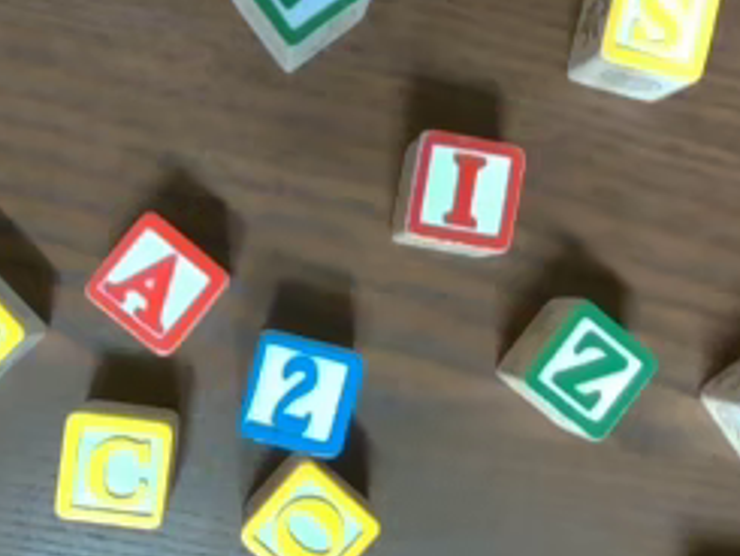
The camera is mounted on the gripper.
Seen from the camera, the surface at [291, 52] lies at a depth of 279 millimetres.
The surface at [7, 31] lies at roughly 293 millimetres from the camera.
In camera coordinates, the surface at [693, 361] has a depth of 316 millimetres.
